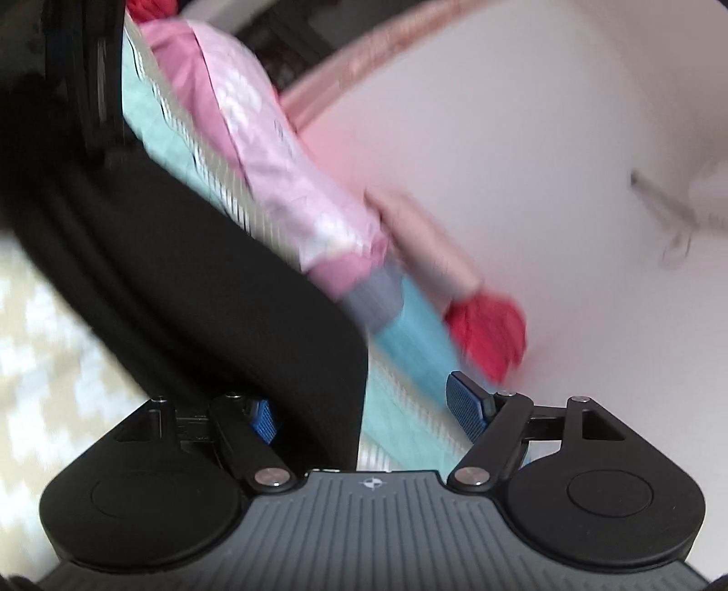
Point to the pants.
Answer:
(191, 282)

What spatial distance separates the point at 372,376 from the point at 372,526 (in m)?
0.23

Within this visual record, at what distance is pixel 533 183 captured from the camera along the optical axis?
122.7 centimetres

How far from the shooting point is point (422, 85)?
124.4 cm

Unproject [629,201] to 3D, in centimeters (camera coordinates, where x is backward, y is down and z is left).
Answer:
(-113.2, -41.7, -112.9)

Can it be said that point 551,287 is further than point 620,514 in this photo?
Yes

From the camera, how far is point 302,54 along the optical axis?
148.6cm

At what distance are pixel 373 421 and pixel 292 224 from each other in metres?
0.58

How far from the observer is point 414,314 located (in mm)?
861

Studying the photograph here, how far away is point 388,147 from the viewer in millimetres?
1309

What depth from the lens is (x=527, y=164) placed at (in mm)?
1219

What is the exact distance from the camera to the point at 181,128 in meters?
0.26

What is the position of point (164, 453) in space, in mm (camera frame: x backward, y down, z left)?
(-56, 33, 43)

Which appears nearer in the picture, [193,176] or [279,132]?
[193,176]

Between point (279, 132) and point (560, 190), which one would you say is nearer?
point (279, 132)

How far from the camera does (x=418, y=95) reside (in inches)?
49.41

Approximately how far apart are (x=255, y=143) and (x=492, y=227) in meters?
0.95

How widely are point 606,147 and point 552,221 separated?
457 millimetres
